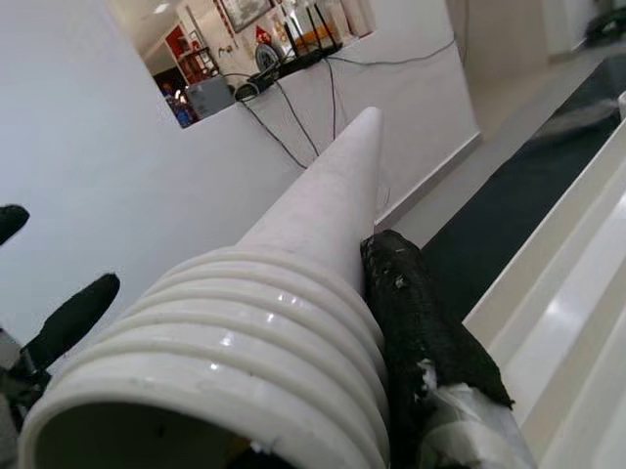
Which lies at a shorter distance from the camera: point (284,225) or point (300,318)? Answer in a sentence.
Of point (284,225) and point (300,318), the lower depth value goes to point (300,318).
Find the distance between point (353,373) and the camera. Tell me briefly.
The range from the camera to point (353,373) is 60 millimeters.
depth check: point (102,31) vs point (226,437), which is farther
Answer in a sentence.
Of point (102,31) and point (226,437), the more distant from the viewpoint is point (102,31).
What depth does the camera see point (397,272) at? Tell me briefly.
Point (397,272) appears at a camera distance of 76 millimeters.
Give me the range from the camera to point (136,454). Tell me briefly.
The image puts point (136,454) at a depth of 71 millimeters.
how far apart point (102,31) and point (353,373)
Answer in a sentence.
Measured in 3D, the distance from point (102,31) to point (353,373) is 1139 millimeters.
